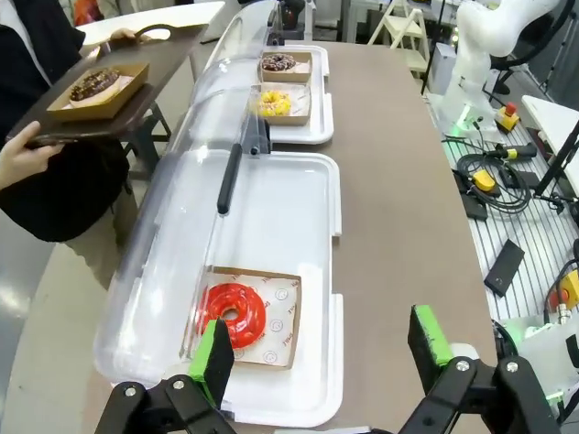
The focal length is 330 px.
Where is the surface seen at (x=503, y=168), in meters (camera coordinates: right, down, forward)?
(0.625, -0.143, 0.825)

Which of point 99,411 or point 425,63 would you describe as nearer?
point 99,411

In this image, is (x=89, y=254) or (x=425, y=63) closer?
(x=89, y=254)

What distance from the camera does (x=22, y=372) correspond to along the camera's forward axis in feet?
3.608

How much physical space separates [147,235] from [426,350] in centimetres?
32.0

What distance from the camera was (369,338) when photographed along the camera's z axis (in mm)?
427

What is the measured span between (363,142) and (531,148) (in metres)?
0.654

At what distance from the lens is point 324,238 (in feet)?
1.689

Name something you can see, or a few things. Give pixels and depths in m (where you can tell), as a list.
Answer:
- red donut (233,314): 0.425 m
- dark tray (172,53)

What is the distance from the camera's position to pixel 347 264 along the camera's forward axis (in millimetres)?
499

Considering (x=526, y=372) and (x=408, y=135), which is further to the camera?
(x=408, y=135)

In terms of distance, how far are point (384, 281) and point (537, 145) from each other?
0.912 m

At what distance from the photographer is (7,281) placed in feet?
4.575

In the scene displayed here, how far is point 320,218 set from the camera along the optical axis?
0.545 meters

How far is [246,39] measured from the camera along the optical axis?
0.606 metres

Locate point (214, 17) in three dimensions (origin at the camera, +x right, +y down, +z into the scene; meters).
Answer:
(-0.322, -0.860, 1.230)

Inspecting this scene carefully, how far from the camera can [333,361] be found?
385 millimetres

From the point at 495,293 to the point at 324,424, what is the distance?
1.600 feet
